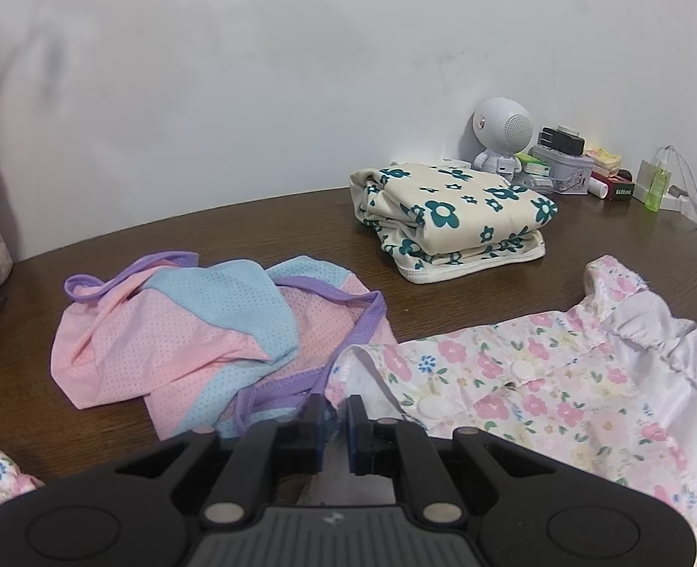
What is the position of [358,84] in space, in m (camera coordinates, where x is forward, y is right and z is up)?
(0.401, 0.014, 0.240)

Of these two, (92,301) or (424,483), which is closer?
(424,483)

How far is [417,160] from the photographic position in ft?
1.585

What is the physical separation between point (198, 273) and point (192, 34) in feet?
0.914

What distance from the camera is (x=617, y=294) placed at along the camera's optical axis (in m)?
0.234

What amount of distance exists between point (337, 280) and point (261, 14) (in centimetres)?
31.4

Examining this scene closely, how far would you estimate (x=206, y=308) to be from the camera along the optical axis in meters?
0.195

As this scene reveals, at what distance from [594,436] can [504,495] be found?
0.443 feet

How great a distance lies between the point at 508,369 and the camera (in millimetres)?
186

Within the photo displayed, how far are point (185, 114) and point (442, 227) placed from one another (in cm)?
29.5

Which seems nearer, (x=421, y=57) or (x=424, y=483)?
(x=424, y=483)

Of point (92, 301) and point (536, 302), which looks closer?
point (92, 301)

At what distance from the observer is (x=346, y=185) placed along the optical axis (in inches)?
18.41

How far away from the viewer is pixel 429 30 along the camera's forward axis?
38.8 centimetres

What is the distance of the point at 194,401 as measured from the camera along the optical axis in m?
0.149

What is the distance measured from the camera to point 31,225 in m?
0.318

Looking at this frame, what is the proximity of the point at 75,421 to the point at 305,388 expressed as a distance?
0.133 meters

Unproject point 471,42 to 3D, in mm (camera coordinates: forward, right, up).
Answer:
(414, 171, 336)

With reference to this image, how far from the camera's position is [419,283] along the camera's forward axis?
0.272m

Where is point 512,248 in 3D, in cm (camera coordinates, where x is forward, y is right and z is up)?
(30.5, 14.5, 3.3)

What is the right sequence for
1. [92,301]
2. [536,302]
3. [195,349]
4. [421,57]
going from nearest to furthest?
1. [195,349]
2. [92,301]
3. [536,302]
4. [421,57]

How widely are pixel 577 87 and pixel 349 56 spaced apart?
44.3 cm

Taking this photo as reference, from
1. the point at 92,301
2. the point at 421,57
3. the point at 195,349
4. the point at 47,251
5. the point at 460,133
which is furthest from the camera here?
the point at 460,133
